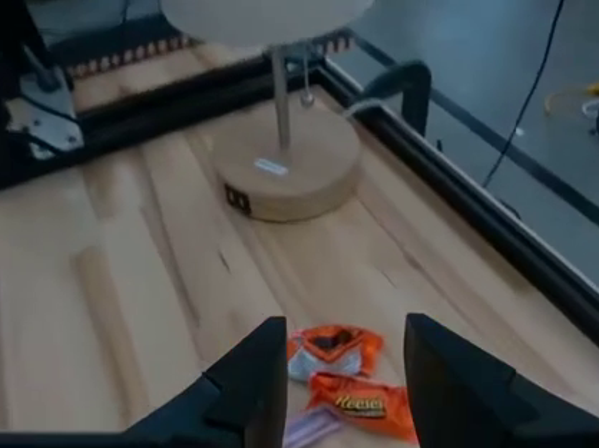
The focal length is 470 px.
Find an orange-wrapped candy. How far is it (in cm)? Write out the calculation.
Pixel: (367, 402)
Endpoints: (359, 425), (370, 382)
Span in pixels = √((370 - 359)² + (425 - 382)²) = 44 px
True span ≈ 2.7 cm
Depth = focal length × true span / span in pixels = 470 × 2.7 / 44 = 28.8 cm
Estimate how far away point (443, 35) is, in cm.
234.3
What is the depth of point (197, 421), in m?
0.06
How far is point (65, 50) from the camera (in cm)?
61.3
